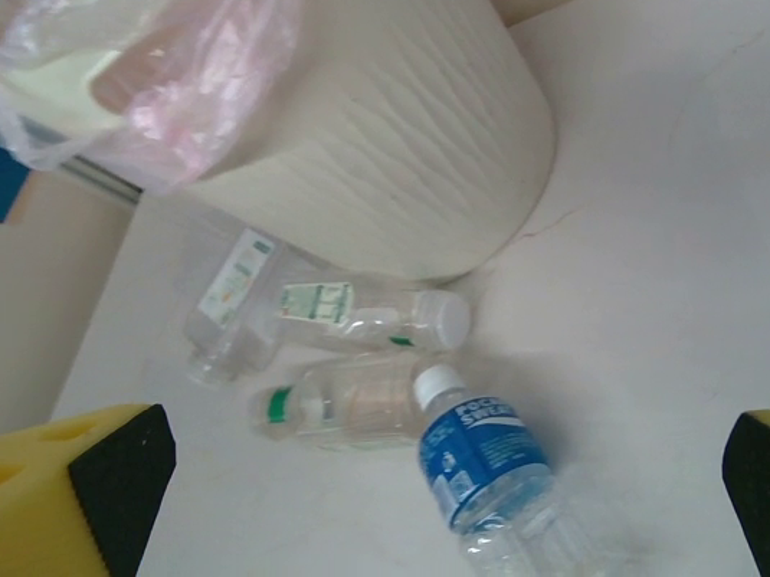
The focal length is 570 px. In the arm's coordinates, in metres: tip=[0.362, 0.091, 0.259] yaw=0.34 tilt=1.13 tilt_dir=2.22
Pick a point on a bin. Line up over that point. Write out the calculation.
Bin: pixel (373, 102)
Where the gripper would land: (728, 540)
Gap right in the image ~ -0.091 m
Gap up in the image ~ 0.186 m
Image right, in the arm's axes = (cos(yaw), sin(yaw)) = (cos(0.34), sin(0.34)) = (0.943, 0.333)
Image up, in the arm's axes = (-sin(yaw), cos(yaw)) = (-0.333, 0.943)
Move = gap right * image right + gap up * image up = -0.091 * (0.943, 0.333) + 0.186 * (-0.333, 0.943) = (-0.148, 0.145) m
Goal = tip + move = (0.362, 0.091) + (-0.148, 0.145) = (0.214, 0.236) m
Distance to move = sqrt((-0.148)**2 + 0.145**2) = 0.207 m
Already lined up (within 0.02 m)? 0.207 >= 0.02, so no
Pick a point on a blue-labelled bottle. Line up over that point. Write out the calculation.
Blue-labelled bottle: pixel (487, 464)
Where the gripper would land: (728, 540)
Gap right in the image ~ -0.099 m
Gap up in the image ~ 0.035 m
Image right, in the arm's axes = (cos(yaw), sin(yaw)) = (cos(0.34), sin(0.34)) = (0.943, 0.333)
Image up, in the arm's axes = (-sin(yaw), cos(yaw)) = (-0.333, 0.943)
Move = gap right * image right + gap up * image up = -0.099 * (0.943, 0.333) + 0.035 * (-0.333, 0.943) = (-0.105, 0.000) m
Goal = tip + move = (0.362, 0.091) + (-0.105, 0.000) = (0.257, 0.091) m
Distance to move = sqrt((-0.105)**2 + 0.000**2) = 0.105 m
Already lined up (within 0.02 m)? 0.105 >= 0.02, so no
